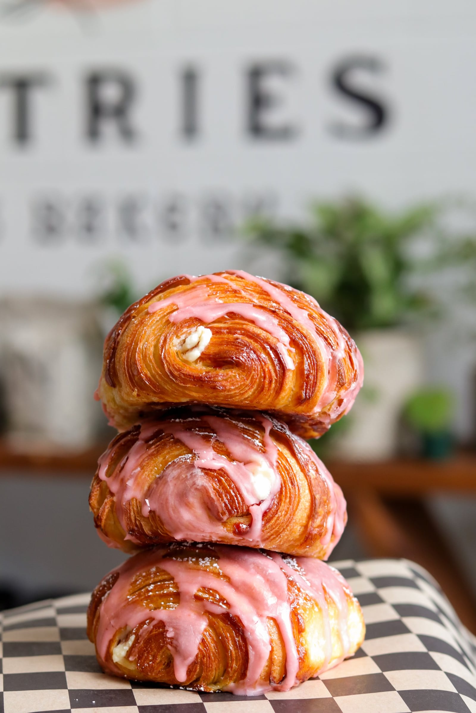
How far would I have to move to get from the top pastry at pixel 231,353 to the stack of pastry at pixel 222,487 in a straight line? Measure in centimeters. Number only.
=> 5.1
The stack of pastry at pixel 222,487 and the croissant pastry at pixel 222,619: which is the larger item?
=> stack of pastry
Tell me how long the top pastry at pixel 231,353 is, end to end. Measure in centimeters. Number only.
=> 9.6
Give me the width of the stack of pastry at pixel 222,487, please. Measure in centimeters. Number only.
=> 9.5
